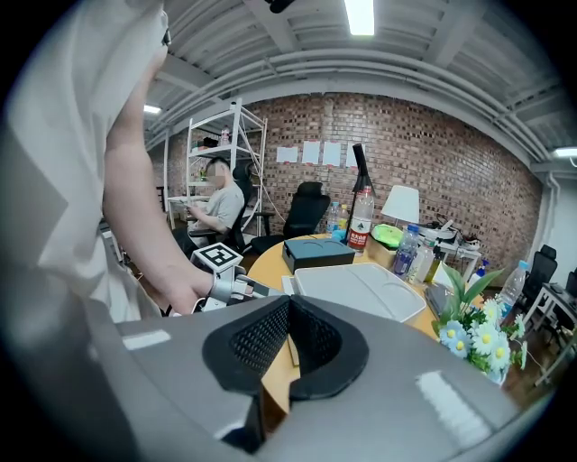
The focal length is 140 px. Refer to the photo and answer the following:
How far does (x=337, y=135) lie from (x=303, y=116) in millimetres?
525

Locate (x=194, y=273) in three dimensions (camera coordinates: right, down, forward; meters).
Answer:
(-0.143, 0.067, 0.175)

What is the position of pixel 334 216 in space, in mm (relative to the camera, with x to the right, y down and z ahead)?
(247, -74, 733)

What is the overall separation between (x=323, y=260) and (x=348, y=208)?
1.38 metres

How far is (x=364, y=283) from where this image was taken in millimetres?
273

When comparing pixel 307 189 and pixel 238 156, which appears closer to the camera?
pixel 307 189

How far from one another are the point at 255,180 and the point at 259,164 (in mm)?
240

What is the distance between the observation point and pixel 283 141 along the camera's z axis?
1.65 meters

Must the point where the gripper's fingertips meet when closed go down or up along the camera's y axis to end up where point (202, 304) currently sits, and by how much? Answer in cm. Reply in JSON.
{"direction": "down", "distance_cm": 5.1}

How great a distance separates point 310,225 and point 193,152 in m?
1.85

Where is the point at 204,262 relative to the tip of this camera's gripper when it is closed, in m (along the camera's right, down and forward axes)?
(-0.124, -0.003, 0.080)

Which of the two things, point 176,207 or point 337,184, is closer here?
point 337,184

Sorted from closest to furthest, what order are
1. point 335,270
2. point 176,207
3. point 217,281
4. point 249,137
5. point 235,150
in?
point 217,281 < point 335,270 < point 235,150 < point 249,137 < point 176,207

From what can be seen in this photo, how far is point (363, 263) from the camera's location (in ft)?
1.20

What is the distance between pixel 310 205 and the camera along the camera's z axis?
1.44 m

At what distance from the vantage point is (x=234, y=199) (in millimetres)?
910

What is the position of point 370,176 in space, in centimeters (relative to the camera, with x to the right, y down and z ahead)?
(94.9, -62.6, 140.9)

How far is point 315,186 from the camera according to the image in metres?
1.39

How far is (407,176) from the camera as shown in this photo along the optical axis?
1.23 meters

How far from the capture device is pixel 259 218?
2058 millimetres

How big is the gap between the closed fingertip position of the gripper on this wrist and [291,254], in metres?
0.34

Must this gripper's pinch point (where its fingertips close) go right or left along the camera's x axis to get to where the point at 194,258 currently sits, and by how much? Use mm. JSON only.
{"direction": "left", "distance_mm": 152}

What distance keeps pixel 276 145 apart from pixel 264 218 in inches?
41.80

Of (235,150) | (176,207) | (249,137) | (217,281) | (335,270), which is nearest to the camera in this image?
(217,281)

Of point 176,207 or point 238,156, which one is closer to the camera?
point 238,156

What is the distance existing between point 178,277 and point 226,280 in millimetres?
76

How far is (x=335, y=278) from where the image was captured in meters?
0.30
